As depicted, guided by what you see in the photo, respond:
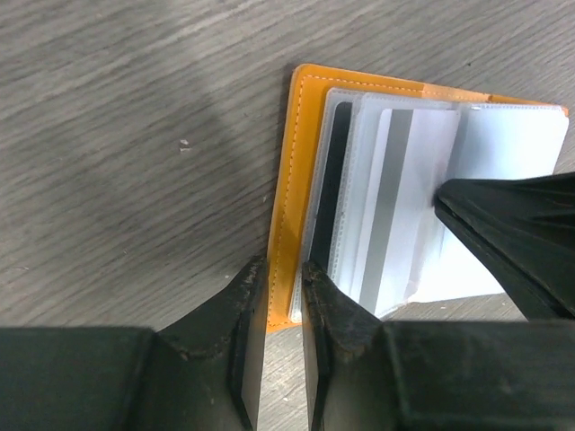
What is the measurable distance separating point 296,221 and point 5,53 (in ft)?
0.325

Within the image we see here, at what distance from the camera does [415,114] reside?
15.1 centimetres

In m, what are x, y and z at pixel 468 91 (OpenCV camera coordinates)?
(0.078, -0.054, 0.167)

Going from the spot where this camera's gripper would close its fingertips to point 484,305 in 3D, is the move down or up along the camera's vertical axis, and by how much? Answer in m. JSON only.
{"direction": "down", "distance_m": 0.036}

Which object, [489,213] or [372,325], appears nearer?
[372,325]

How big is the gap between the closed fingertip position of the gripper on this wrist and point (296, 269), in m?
0.008

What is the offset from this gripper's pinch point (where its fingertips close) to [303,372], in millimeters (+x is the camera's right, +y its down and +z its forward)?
(10, 56, 34)

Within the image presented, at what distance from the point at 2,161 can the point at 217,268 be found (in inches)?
2.87

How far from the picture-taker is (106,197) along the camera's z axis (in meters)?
0.117

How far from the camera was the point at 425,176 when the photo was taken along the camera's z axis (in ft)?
0.531

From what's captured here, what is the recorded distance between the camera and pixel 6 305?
11.5 cm

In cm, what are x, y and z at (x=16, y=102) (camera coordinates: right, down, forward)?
(-7.0, -2.9, 10.0)

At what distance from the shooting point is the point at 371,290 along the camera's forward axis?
6.76 inches

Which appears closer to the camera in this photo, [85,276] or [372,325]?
[372,325]

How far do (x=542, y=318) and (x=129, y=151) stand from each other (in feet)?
0.445

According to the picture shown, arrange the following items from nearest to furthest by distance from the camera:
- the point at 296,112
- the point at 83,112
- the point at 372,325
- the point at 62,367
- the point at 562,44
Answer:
1. the point at 62,367
2. the point at 372,325
3. the point at 83,112
4. the point at 296,112
5. the point at 562,44

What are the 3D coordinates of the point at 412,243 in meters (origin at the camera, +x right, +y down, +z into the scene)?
(0.056, 0.013, 0.172)

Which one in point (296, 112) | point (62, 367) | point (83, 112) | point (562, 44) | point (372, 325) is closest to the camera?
point (62, 367)

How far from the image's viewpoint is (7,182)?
0.105 m

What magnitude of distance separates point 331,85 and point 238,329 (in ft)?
0.298

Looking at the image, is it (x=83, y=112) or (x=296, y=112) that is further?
(x=296, y=112)

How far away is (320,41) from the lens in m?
0.130

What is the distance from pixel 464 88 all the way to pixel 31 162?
6.38 inches

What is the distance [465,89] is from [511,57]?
0.095 ft

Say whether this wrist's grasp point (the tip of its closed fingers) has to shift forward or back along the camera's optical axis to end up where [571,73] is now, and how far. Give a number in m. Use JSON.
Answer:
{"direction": "forward", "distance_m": 0.044}

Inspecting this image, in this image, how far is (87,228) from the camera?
0.118 meters

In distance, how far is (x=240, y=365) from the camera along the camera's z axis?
73mm
